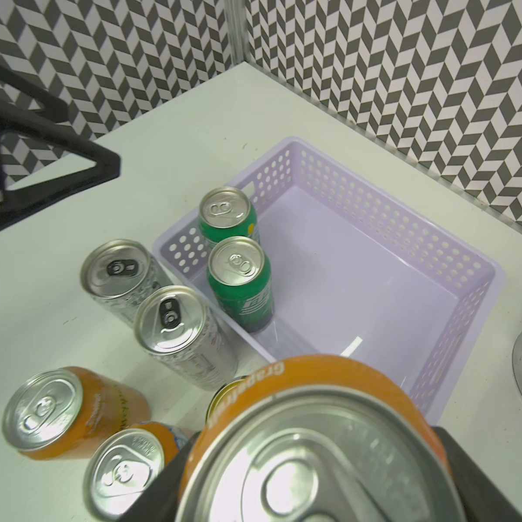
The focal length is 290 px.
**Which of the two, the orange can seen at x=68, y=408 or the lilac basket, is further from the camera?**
lilac basket

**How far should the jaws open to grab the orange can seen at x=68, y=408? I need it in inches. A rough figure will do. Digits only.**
3

